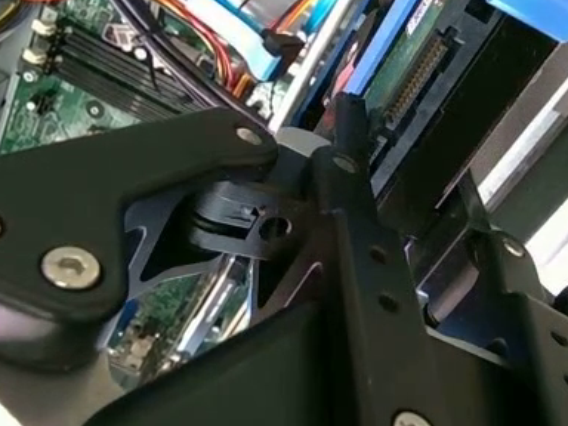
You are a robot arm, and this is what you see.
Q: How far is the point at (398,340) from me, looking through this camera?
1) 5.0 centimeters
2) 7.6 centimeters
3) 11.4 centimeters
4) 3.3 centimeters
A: 2) 7.6 centimeters
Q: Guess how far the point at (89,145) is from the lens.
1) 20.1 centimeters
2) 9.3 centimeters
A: 2) 9.3 centimeters
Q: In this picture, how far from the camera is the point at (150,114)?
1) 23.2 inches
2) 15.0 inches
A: 2) 15.0 inches
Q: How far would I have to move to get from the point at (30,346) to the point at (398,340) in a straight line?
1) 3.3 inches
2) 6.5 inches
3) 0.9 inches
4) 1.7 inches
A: 4) 1.7 inches
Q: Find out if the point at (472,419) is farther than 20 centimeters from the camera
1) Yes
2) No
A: 2) No
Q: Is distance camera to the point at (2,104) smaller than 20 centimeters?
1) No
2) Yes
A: 1) No
